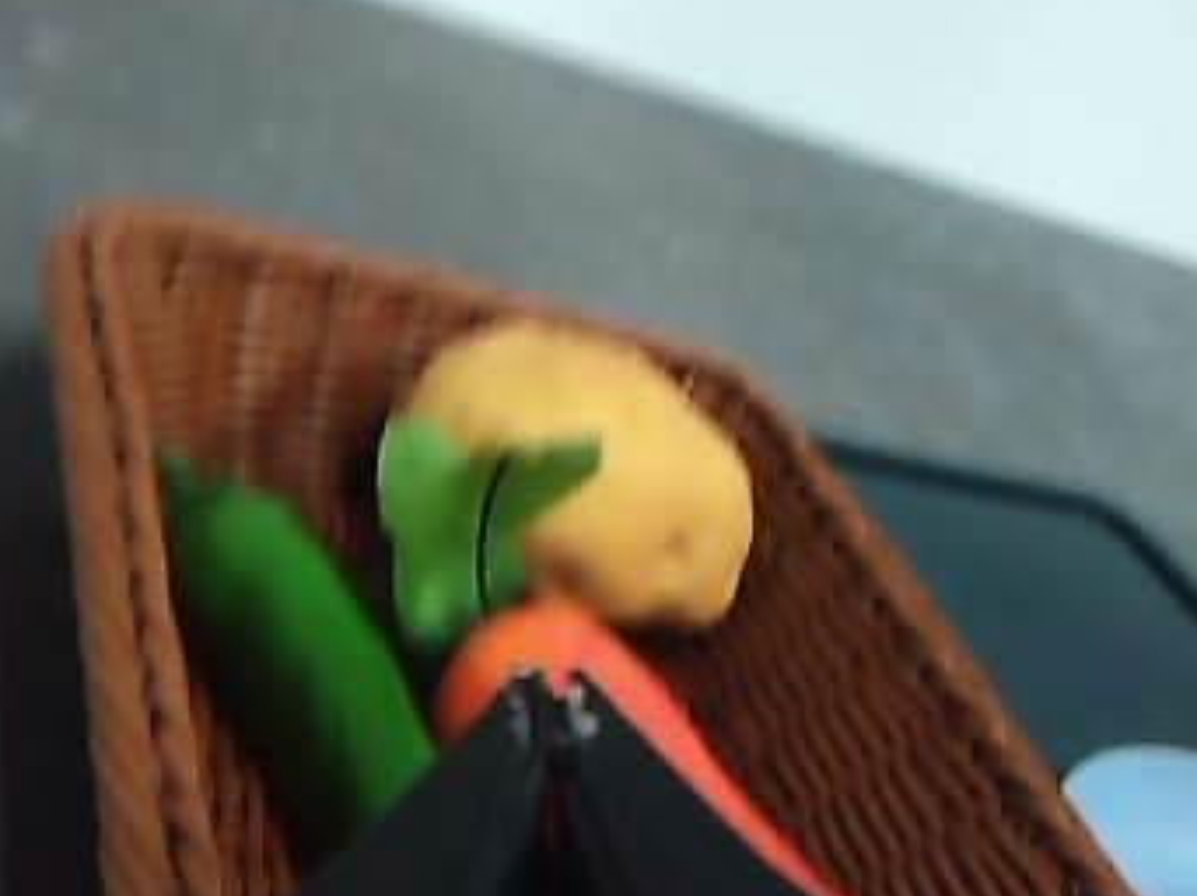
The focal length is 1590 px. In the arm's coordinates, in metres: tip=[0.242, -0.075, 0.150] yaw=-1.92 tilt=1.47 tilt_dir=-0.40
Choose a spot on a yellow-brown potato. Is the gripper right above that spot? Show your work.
Yellow-brown potato: at (610, 477)
Spot straight below the gripper: below the picture
Gap right in the picture ≈ 0.047 m
Gap up in the picture ≈ 0.190 m
Picture right, in the arm's axes = (cos(yaw), sin(yaw)) = (cos(-1.92), sin(-1.92)) = (-0.342, -0.940)
Picture up, in the arm's axes = (-sin(yaw), cos(yaw)) = (0.940, -0.342)
Move = gap right * picture right + gap up * picture up = 0.047 * (-0.342, -0.940) + 0.190 * (0.940, -0.342) = (0.163, -0.109) m
New position = tip + move = (0.242, -0.075) + (0.163, -0.109) = (0.405, -0.184) m
Length of the move = sqrt(0.163^2 + (-0.109)^2) = 0.196 m
Lined up (within 0.02 m)? 0.196 >= 0.02, so no
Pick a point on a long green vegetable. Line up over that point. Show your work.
Long green vegetable: at (288, 649)
Spot straight below the gripper: below the picture
Gap right in the picture ≈ -0.006 m
Gap up in the picture ≈ 0.129 m
Picture right, in the arm's axes = (cos(yaw), sin(yaw)) = (cos(-1.92), sin(-1.92)) = (-0.342, -0.940)
Picture up, in the arm's axes = (-sin(yaw), cos(yaw)) = (0.940, -0.342)
Move = gap right * picture right + gap up * picture up = -0.006 * (-0.342, -0.940) + 0.129 * (0.940, -0.342) = (0.123, -0.038) m
New position = tip + move = (0.242, -0.075) + (0.123, -0.038) = (0.365, -0.113) m
Length of the move = sqrt(0.123^2 + (-0.038)^2) = 0.129 m
Already lined up (within 0.02 m)? 0.129 >= 0.02, so no
